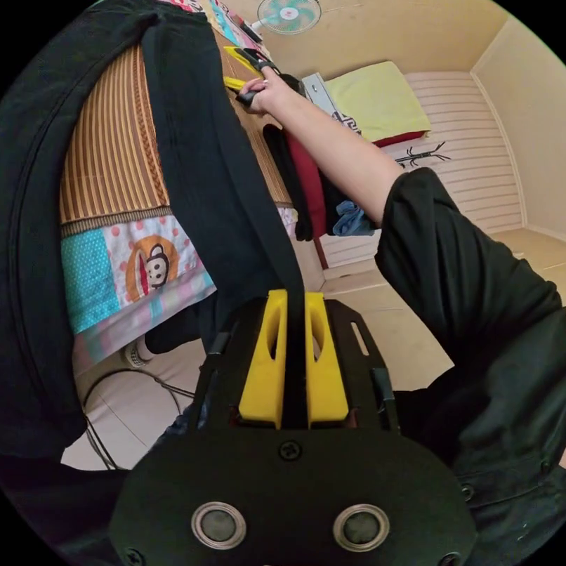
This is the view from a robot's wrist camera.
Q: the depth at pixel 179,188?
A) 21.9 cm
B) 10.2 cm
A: A
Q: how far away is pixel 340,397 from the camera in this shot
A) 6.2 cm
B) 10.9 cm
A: A
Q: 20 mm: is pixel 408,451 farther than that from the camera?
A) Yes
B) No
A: A
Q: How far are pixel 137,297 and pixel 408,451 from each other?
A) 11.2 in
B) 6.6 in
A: A
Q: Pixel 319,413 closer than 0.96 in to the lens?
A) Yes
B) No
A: B
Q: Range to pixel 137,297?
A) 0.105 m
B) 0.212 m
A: B
